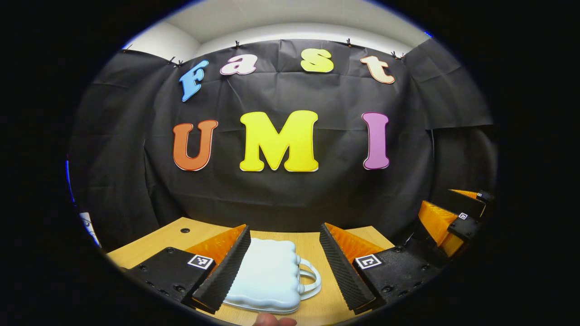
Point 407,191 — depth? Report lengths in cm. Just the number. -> 49.4
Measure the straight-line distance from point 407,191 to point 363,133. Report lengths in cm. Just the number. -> 38.7
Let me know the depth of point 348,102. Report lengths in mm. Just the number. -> 495
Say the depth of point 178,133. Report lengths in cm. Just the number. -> 50.2
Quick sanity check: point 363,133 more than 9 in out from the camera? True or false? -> true
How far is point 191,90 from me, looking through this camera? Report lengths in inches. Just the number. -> 19.4
